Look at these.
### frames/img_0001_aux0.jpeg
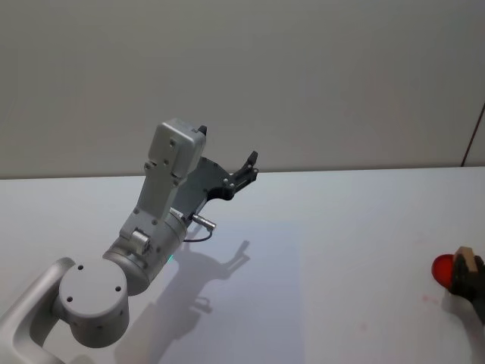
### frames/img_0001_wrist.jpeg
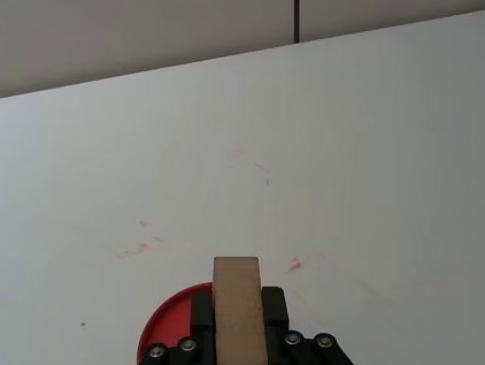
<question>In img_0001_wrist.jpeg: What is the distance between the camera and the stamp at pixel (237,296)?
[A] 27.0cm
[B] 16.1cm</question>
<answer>B</answer>
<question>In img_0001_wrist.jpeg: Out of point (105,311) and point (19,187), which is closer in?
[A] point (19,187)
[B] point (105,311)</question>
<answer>B</answer>
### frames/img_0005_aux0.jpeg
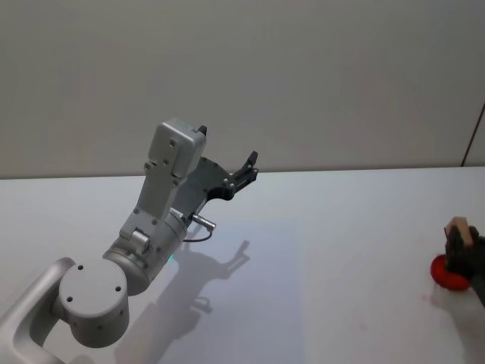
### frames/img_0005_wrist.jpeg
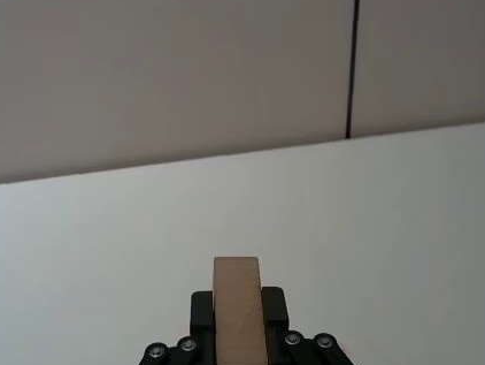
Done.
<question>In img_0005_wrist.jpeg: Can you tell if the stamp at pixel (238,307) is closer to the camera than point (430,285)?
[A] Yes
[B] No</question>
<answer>A</answer>
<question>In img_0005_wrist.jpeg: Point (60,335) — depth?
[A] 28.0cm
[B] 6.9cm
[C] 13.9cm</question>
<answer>A</answer>
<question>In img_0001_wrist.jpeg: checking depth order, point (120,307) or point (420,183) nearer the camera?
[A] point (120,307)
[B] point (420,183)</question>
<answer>A</answer>
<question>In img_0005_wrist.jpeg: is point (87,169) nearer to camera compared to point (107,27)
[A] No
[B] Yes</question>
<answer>A</answer>
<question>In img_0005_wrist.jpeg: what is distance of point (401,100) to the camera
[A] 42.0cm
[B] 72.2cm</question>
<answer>A</answer>
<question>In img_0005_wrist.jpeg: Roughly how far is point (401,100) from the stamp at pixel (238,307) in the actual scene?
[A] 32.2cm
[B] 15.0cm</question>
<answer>A</answer>
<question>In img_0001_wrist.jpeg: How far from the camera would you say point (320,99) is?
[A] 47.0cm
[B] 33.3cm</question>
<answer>B</answer>
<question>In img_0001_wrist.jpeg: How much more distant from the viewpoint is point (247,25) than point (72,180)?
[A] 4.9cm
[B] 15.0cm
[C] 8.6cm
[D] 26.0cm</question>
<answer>C</answer>
